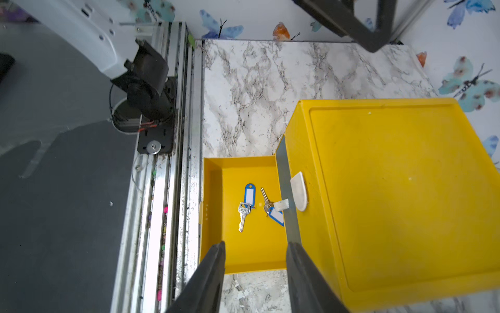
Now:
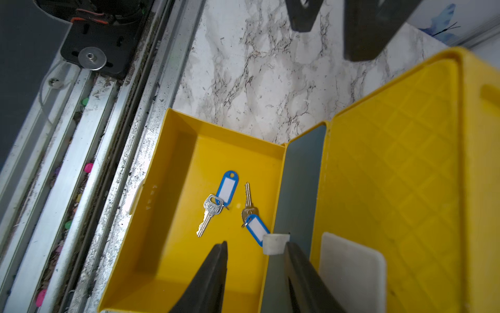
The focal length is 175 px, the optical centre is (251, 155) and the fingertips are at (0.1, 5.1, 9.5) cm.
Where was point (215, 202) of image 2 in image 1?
[245, 206]
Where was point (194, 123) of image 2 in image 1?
[219, 162]
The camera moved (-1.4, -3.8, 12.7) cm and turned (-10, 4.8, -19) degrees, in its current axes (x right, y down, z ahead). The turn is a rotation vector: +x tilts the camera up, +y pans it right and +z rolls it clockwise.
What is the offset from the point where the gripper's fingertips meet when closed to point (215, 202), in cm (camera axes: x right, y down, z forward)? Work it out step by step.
Match in image 1: (245, 206)
Lens distortion: small
With the camera's turn undone = (245, 206) rotated by (10, -4.8, 19) degrees = (220, 168)
Parallax in y = 168 − 202 = -34 px
Pixels from centre = 168 − 155 = 13 px
Depth = (focal length × move down − pixels from centre × move ahead) / parallax = (175 × (-3.8) − 13 × 12.7) / (-34) = (-665 − 165.1) / (-34) = -830.1 / (-34) = 24.4 cm
Right of the camera ≈ -4.9 cm
Down from the camera ≈ 6.1 cm
Offset = (right, down, depth) − fingertips = (-4.9, 6.1, 24.4) − (0.1, 5.1, 9.5) = (-5.0, 1.0, 14.9) cm
Between the fingers? no
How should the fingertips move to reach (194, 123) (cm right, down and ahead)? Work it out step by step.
Match in image 1: (219, 162)
Lens distortion: small
With the camera's turn undone = (219, 162) rotated by (10, -4.8, 19) degrees = (208, 118)
Parallax in x = 208 − 194 = 14 px
Pixels from centre = 208 − 251 = -43 px
Depth = (focal length × move right − pixels from centre × move ahead) / parallax = (175 × (-1.4) − (-43) × 12.7) / 14 = (-245 − (-546.1)) / 14 = 301.1 / 14 = 21.5 cm
Right of the camera ≈ -6.9 cm
Down from the camera ≈ -3.7 cm
Offset = (right, down, depth) − fingertips = (-6.9, -3.7, 21.5) − (0.1, 5.1, 9.5) = (-7.0, -8.8, 12.0) cm
Between the fingers? no
